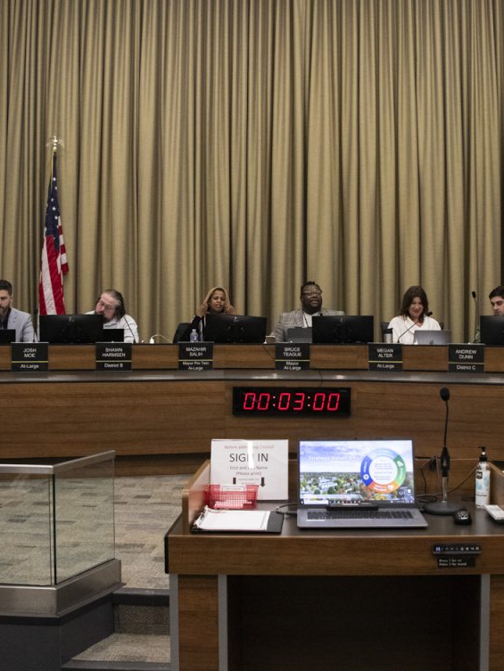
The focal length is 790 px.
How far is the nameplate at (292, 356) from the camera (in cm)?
525.4
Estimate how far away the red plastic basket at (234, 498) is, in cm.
271.5
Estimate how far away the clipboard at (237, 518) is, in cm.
249.0
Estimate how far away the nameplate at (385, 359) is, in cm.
521.5
